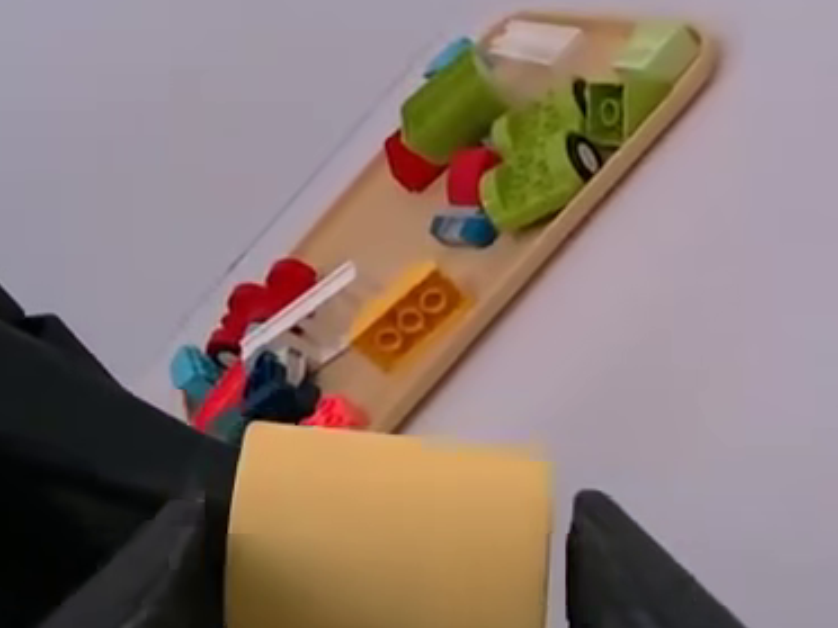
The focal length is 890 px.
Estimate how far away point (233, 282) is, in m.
0.76
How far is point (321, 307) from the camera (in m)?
0.51
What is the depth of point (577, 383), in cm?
36.8
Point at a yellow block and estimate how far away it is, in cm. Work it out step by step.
Pixel: (386, 559)
Opposite edges: (226, 580), (545, 602)
Span in pixels = sqrt((545 - 226)^2 + (602 - 580)^2) = 320 px
True span: about 3.1 cm
Depth = focal length * true span / span in pixels = 890 * 3.1 / 320 = 8.6 cm
